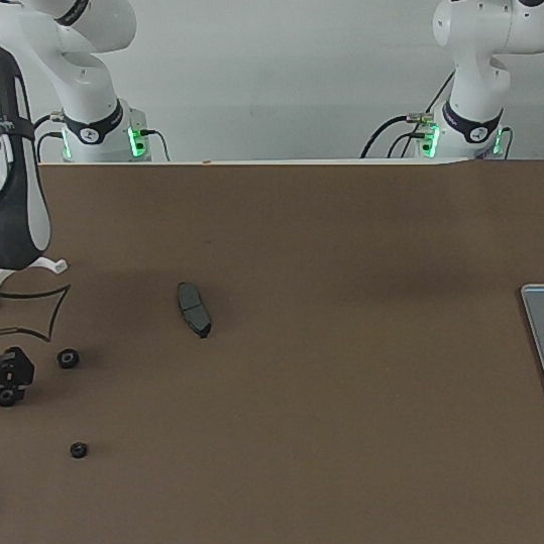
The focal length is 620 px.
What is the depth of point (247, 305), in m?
1.047
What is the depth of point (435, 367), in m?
0.987
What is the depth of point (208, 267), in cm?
109.2
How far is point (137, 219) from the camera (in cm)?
115.6
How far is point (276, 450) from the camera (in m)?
0.899
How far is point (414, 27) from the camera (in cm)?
170.0
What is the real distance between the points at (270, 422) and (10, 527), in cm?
37.8
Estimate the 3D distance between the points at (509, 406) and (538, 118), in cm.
135.7
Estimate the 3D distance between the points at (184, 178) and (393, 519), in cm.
73.9
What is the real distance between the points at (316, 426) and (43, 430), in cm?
40.0
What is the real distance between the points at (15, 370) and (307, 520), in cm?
44.1
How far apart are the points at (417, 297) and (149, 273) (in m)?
0.466
